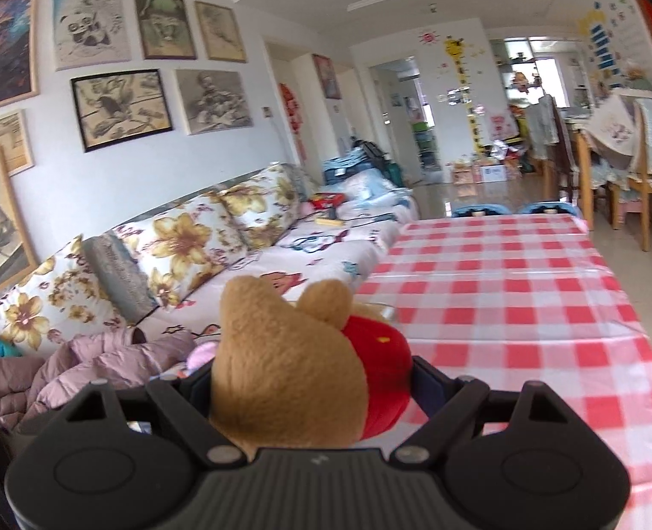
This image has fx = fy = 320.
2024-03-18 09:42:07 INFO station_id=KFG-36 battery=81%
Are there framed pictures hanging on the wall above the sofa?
Yes, several.
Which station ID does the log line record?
The log line records station ID KFG-36.
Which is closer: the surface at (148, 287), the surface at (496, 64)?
the surface at (148, 287)
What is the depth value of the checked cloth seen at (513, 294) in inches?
20.4 inches
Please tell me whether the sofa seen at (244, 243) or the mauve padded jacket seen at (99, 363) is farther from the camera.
the sofa
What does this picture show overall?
A black gripper holds a soft toy in a bright living room with a cushioned sofa, a covered table and framed pictures on the wall.
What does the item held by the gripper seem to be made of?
Soft plush fabric
